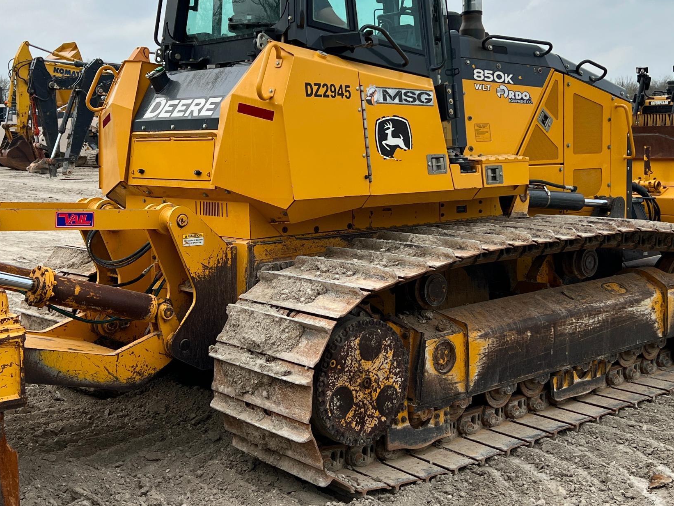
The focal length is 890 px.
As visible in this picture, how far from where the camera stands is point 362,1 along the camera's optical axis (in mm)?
4990

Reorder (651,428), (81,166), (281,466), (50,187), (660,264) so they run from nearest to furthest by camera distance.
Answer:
(281,466) < (651,428) < (660,264) < (50,187) < (81,166)

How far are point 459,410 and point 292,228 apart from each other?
54.4 inches

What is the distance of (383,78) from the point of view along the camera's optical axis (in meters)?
4.90

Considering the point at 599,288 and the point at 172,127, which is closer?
the point at 172,127

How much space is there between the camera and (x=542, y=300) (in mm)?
5525

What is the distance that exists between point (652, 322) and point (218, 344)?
3.34 metres

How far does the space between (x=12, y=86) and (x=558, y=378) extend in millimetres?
26299

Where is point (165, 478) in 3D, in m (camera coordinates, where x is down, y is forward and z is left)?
(1.12, 4.53, 0.86)

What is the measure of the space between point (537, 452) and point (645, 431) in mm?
827

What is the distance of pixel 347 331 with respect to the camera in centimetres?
425

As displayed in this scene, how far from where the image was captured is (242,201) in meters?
4.66

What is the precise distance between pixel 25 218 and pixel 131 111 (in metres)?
1.31

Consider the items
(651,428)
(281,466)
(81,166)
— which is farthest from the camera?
(81,166)

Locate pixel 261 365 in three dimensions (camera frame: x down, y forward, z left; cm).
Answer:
(51, 410, 35)

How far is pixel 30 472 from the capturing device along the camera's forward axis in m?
4.49

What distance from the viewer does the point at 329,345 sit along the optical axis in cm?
417

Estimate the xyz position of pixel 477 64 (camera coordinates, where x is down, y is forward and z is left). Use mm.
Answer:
(-1277, 5924, -952)

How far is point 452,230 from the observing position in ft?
17.0

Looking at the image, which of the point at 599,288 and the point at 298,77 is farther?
the point at 599,288

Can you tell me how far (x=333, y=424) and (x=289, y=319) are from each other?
1.76 ft

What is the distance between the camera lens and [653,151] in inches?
369

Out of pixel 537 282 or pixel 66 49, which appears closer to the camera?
pixel 537 282
